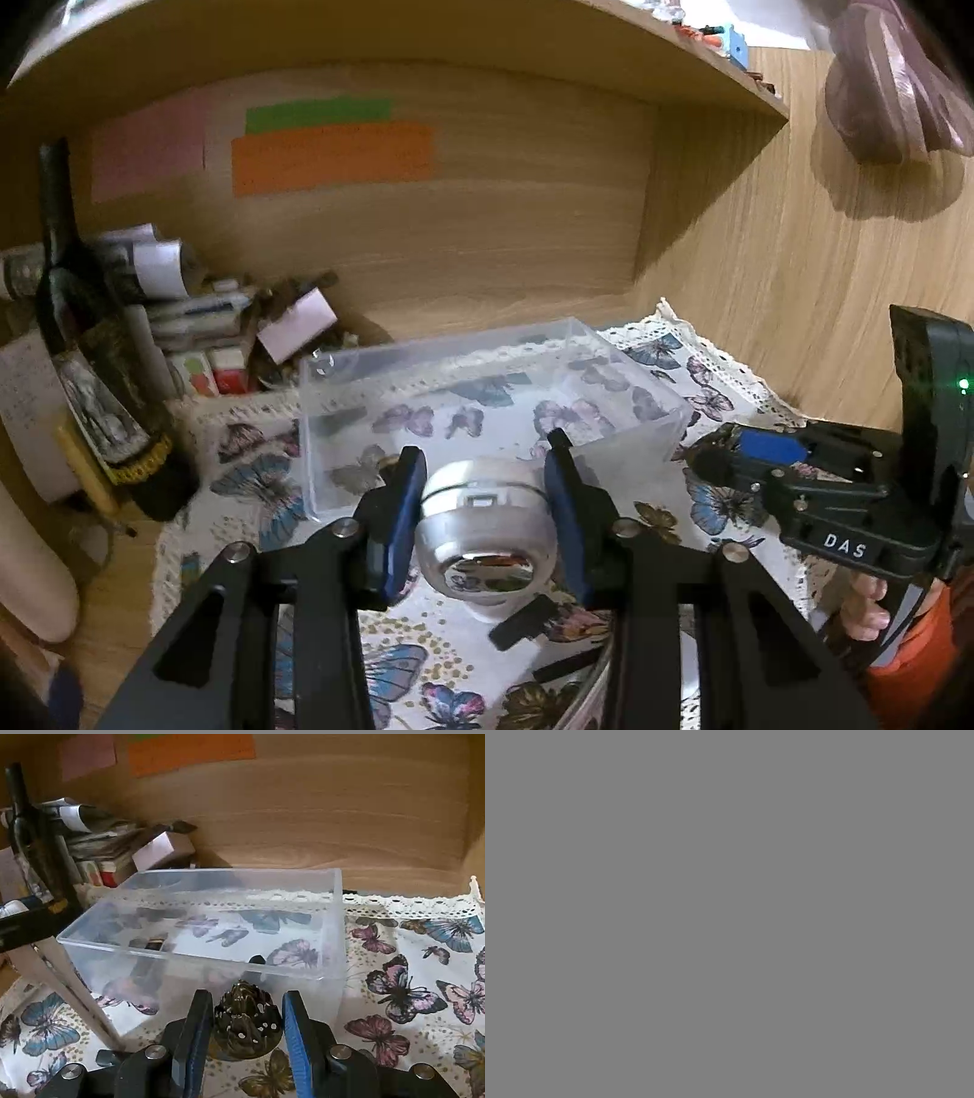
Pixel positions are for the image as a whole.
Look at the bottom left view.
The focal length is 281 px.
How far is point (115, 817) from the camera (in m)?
0.422
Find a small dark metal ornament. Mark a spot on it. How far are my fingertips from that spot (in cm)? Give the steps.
Where the fingertips would meet: at (248, 1009), depth ≈ 12.9 cm
Small dark metal ornament: at (246, 1025), depth ≈ 10.4 cm
Ahead = object depth − fingertip depth = 10.4 − 12.9 = -2.5 cm
Right of the fingertips ≈ -0.1 cm
Down from the fingertips ≈ 0.0 cm
Total distance = √(ahead² + right² + down²) = √((-2.5)² + (-0.1)² + 0.0²) = 2.5 cm
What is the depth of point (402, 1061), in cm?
17.0
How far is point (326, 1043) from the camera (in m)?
0.084
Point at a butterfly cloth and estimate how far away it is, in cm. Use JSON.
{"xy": [456, 1039], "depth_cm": 15.9}
